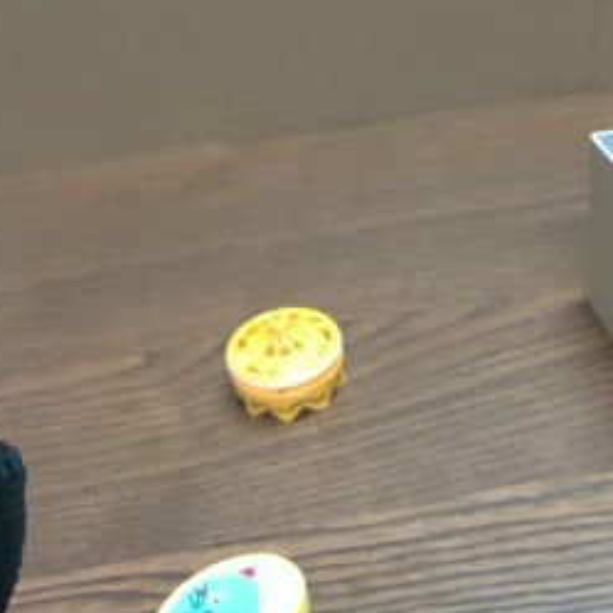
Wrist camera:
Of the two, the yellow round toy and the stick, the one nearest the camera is the stick.
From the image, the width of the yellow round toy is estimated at 2 inches.
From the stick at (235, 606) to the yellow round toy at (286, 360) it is 4 inches.
